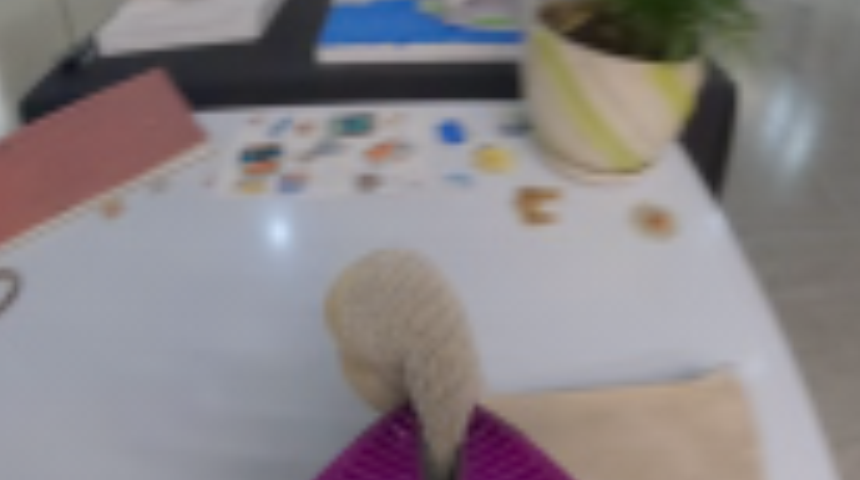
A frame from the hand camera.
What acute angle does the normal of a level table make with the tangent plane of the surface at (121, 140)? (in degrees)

89

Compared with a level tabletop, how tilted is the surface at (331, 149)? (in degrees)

1

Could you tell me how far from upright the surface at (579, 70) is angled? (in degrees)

1

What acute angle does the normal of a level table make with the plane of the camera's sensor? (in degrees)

45

